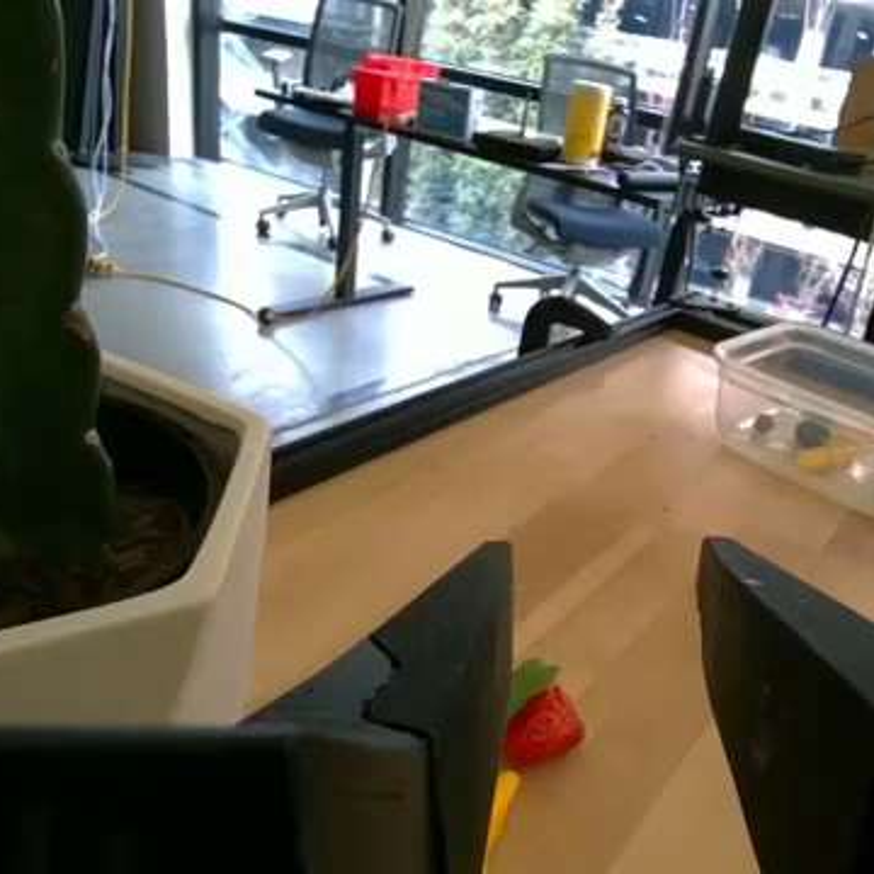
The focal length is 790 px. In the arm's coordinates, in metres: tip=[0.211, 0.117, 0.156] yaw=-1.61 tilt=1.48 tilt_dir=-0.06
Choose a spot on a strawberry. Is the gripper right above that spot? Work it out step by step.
Strawberry: at (540, 724)
Going straight down, the gripper lands: below the picture
Gap right in the picture ≈ 0.022 m
Gap up in the picture ≈ 0.129 m
Picture right, in the arm's axes = (cos(yaw), sin(yaw)) = (cos(-1.61), sin(-1.61)) = (-0.039, -0.999)
Picture up, in the arm's axes = (-sin(yaw), cos(yaw)) = (0.999, -0.039)
Move = gap right · picture right + gap up · picture up = 0.022 · (-0.039, -0.999) + 0.129 · (0.999, -0.039) = (0.128, -0.027) m
Goal = tip + move = (0.211, 0.117) + (0.128, -0.027) = (0.339, 0.090) m
Length of the move = √(0.128² + (-0.027)²) = 0.131 m
Lined up (within 0.02 m)? 0.131 ≥ 0.02, so no
